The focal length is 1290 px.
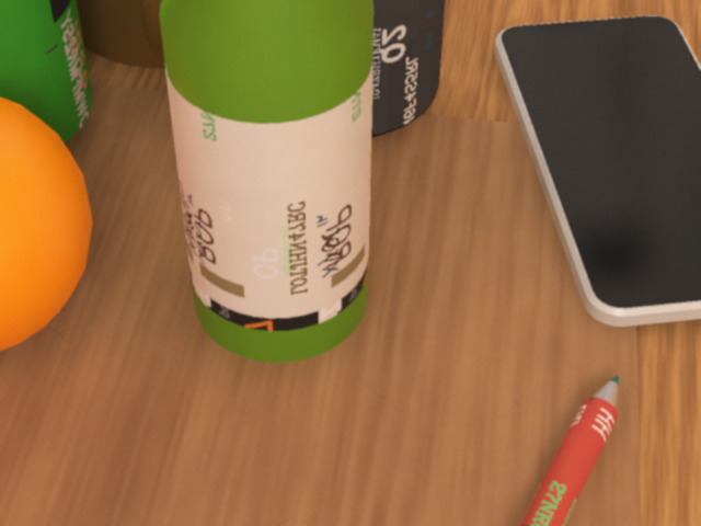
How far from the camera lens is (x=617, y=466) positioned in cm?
37.7

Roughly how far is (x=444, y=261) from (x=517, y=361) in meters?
0.048

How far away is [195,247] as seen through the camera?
15.14 inches

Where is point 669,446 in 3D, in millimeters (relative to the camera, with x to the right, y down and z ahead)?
(95, 55, 385)

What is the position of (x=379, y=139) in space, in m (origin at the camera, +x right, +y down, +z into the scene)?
(0.011, -0.046, 0.478)

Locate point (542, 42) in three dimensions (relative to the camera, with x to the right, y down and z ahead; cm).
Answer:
(7.6, -8.7, 50.7)

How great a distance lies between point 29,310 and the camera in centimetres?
37.3

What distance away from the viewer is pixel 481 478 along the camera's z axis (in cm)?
37.4

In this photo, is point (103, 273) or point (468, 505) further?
point (103, 273)

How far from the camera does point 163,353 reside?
1.332 feet

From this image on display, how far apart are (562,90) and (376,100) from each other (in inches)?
2.96

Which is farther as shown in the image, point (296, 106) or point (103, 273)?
point (103, 273)

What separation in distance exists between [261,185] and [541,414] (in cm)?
11.3

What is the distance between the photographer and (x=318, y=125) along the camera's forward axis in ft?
1.113

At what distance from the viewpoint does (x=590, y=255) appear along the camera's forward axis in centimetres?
42.5

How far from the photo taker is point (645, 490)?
0.374m

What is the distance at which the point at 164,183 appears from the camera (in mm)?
461

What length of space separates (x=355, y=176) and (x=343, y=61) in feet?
0.143

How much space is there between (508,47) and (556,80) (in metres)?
0.026

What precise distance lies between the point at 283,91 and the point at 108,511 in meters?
0.131

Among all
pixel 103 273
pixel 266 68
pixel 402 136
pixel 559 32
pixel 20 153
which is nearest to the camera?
pixel 266 68

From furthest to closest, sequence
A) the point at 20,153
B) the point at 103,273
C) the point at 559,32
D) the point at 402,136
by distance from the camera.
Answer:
the point at 559,32, the point at 402,136, the point at 103,273, the point at 20,153
